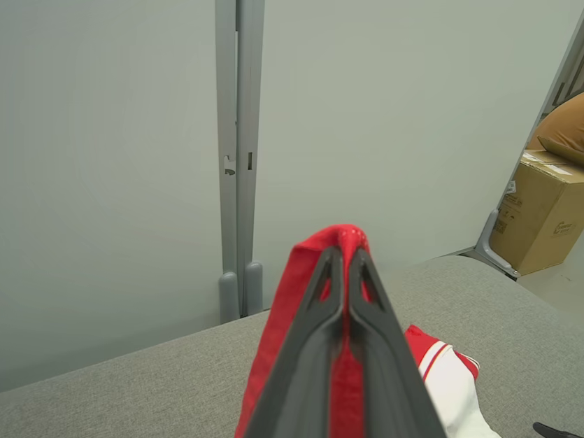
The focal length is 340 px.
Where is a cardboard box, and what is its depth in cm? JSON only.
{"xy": [563, 179], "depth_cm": 110.4}
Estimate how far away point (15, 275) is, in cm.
44.1
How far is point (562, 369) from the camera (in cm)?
46.3
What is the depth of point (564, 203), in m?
1.160
